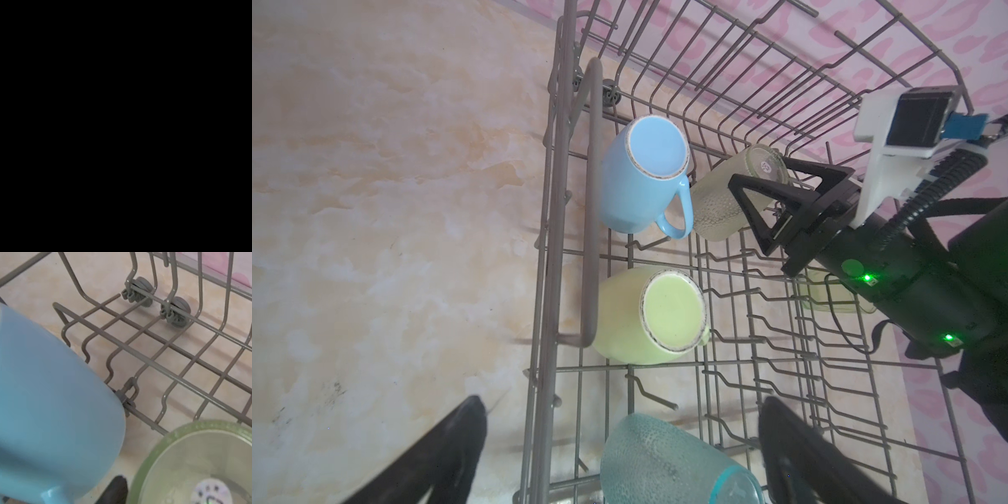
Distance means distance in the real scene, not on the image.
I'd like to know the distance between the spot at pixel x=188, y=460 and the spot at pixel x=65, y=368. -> 8.7 cm
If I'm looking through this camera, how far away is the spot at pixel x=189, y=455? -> 8.7 cm
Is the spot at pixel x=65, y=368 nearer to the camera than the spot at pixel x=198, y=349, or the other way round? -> the spot at pixel x=65, y=368
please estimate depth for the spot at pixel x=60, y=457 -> 15.4 cm
